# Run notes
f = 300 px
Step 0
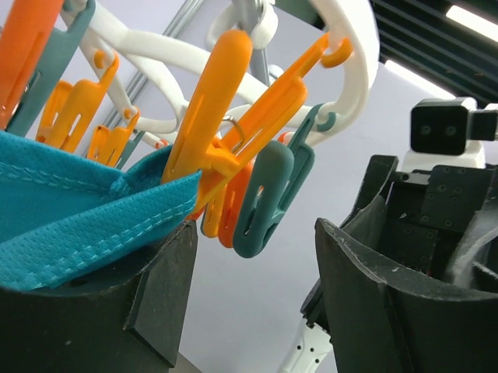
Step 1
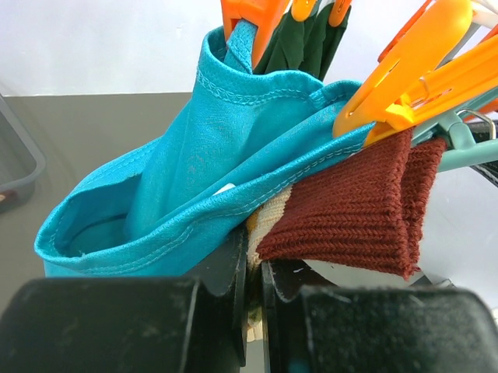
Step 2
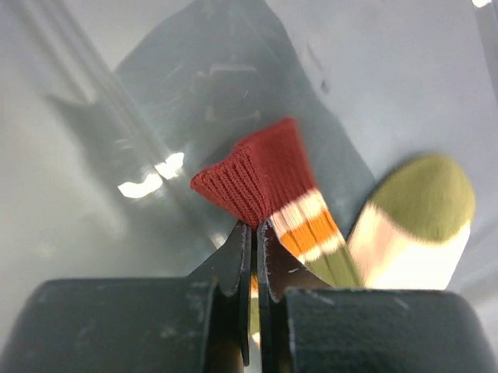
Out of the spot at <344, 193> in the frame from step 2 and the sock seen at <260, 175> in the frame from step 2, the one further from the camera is the spot at <344, 193> in the frame from step 2.
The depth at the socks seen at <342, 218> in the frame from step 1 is 3.7 inches.
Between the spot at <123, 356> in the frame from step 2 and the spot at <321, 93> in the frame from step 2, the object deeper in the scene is the spot at <321, 93> in the frame from step 2.
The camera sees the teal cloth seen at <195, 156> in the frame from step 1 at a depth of 4.9 inches.
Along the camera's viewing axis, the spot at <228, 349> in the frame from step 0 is 31.8 inches out.
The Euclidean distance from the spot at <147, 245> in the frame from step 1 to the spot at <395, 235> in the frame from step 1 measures 3.4 inches.
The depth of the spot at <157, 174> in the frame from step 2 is 6.1 inches.
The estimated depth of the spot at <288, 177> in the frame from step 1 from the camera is 4.4 inches.
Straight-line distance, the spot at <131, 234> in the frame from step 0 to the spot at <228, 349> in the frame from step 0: 32.8 inches.
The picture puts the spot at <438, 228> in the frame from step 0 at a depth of 8.5 inches.
